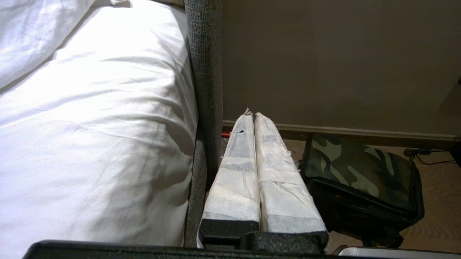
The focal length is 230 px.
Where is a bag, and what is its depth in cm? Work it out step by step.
Location: (362, 181)
Endpoints: (347, 234), (374, 148)
Span in pixels = √((374 - 347)² + (234 - 148)²) = 90 px
Actual span ≈ 28.1 cm
Distance = focal length · actual span / span in pixels = 230 · 28.1 / 90 = 71.8 cm
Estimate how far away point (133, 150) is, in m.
0.256
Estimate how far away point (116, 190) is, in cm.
22.3
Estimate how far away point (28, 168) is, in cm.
20.7
